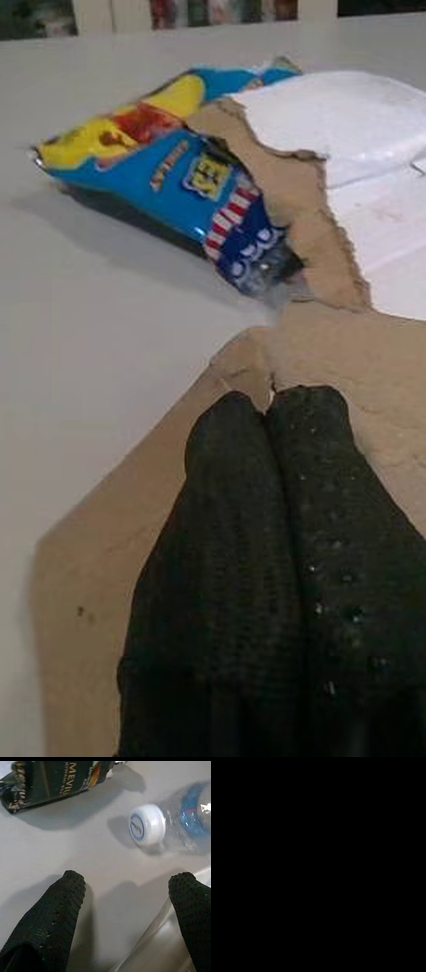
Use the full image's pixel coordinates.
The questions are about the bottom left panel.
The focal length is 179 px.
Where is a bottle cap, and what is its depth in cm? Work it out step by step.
Position in the image: (147, 824)
Edges: (141, 805), (154, 844)
Span in pixels = √((154 - 141)² + (844 - 805)²) = 41 px
Actual span ≈ 3.1 cm
Distance = focal length × actual span / span in pixels = 179 × 3.1 / 41 = 13.5 cm
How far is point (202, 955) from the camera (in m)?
0.07
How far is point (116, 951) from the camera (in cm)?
10.0
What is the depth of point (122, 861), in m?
0.14
